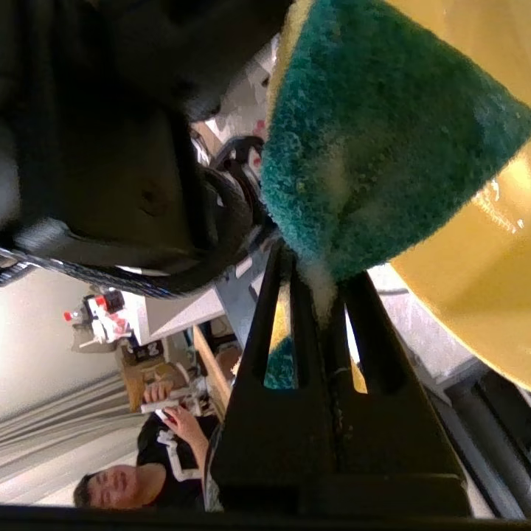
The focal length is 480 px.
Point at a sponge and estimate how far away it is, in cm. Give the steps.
Pixel: (398, 127)
Endpoints: (274, 218), (441, 40)
Size in pixels = √((441 - 274)² + (218 - 40)²) = 244 px
Actual size ≈ 4.6 cm
Depth = focal length × actual size / size in pixels = 480 × 4.6 / 244 = 9.0 cm
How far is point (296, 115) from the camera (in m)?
0.09
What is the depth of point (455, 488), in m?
0.07
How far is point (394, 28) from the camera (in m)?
0.09
